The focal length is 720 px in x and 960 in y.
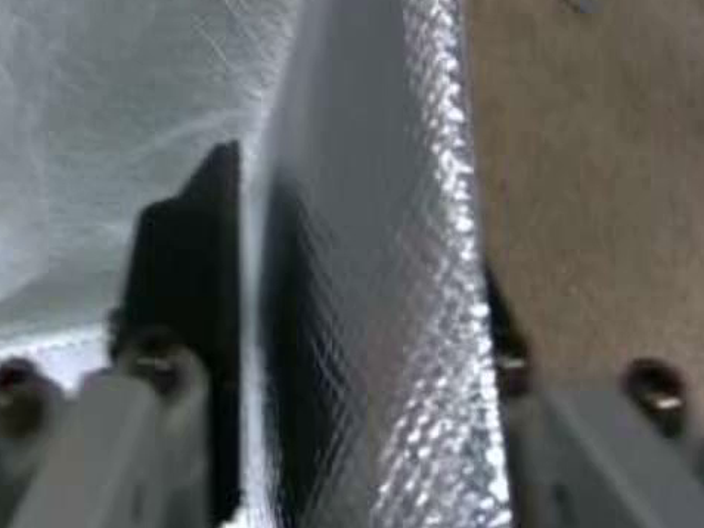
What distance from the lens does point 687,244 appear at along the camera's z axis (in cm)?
53.3

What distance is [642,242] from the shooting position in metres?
0.515

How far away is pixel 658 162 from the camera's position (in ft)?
1.810

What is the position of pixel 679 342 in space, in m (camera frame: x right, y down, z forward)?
(0.201, 0.035, 0.493)

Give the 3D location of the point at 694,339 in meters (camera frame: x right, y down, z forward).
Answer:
(0.212, 0.034, 0.499)

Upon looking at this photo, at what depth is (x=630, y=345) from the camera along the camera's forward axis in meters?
0.473

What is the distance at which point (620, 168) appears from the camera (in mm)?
534

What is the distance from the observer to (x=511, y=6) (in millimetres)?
550

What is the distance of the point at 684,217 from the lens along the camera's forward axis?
21.29 inches

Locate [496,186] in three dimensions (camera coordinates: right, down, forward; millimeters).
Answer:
(90, -38, 479)

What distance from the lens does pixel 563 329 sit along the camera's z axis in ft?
1.484

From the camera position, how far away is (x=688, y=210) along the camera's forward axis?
547 mm
